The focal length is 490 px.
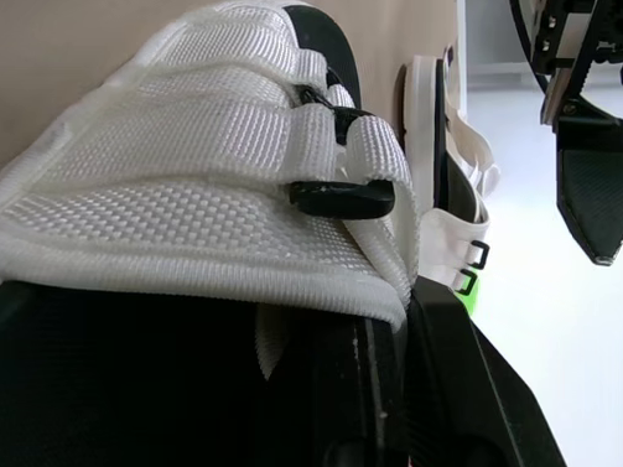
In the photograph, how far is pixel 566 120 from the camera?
19.8cm

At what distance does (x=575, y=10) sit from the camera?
159 millimetres

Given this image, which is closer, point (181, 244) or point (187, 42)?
point (181, 244)

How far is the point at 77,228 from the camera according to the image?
0.065 metres

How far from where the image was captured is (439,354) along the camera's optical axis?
0.063 m

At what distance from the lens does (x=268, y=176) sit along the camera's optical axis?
0.226 ft

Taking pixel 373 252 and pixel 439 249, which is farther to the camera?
pixel 439 249

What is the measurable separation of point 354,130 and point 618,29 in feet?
0.472

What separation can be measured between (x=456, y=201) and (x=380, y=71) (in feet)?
0.458

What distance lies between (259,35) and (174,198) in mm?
58

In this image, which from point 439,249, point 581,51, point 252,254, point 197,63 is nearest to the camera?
point 252,254

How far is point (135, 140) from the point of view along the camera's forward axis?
0.256 ft

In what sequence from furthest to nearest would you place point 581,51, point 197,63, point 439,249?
point 439,249, point 581,51, point 197,63

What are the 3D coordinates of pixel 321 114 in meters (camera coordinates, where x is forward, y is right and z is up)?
(0.082, 0.002, 0.020)

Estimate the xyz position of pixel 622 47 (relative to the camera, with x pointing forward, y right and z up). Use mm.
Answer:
(173, 115, 69)

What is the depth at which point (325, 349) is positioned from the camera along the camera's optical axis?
0.060 m

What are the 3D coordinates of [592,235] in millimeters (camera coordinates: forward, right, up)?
(162, 97, -1)

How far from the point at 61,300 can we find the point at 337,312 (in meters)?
0.039

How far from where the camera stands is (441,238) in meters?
0.404

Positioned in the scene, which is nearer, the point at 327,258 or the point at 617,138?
the point at 327,258

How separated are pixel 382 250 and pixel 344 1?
20.2 centimetres

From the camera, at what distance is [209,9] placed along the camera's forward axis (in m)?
0.121

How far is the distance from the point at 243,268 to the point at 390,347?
0.070ft
